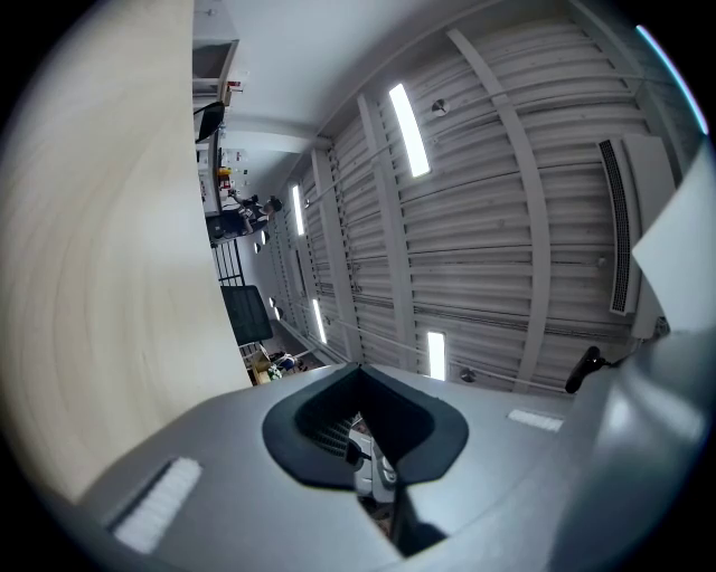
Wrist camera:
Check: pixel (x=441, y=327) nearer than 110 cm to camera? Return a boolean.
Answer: false
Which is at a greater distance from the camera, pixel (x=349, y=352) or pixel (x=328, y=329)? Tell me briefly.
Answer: Probably pixel (x=328, y=329).
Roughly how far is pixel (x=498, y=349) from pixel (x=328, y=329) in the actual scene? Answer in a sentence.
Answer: I get 411 cm.
